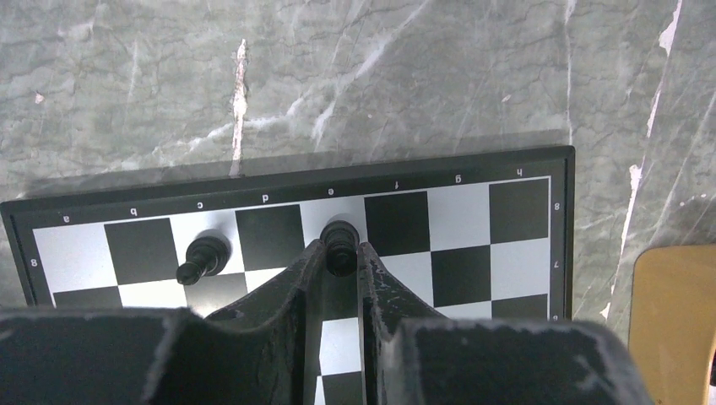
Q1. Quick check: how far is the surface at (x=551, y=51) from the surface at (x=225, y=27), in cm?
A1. Somewhere around 16.7 cm.

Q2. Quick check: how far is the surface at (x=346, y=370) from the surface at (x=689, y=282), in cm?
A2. Somewhere around 18.2 cm.

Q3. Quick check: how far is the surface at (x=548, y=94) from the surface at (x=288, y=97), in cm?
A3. Somewhere around 13.8 cm.

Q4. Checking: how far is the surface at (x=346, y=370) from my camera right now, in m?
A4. About 0.197 m from the camera.

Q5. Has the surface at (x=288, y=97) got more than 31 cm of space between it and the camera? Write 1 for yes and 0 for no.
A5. 0

